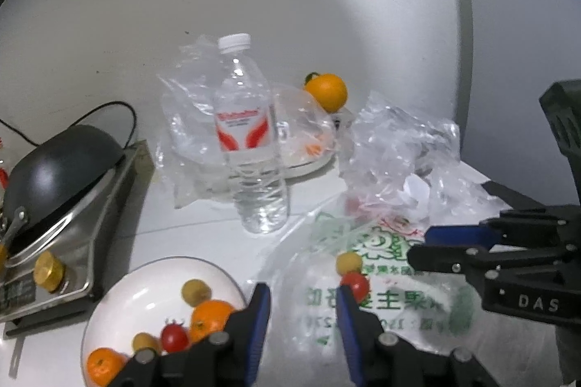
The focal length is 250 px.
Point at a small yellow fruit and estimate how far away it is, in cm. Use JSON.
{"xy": [348, 261], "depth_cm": 23.3}
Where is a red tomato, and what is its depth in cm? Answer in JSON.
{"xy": [174, 336], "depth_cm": 16.8}
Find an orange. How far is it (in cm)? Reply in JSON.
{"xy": [210, 316], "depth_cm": 16.6}
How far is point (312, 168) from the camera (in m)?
0.38
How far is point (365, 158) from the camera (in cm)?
27.2
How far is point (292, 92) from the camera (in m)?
0.34
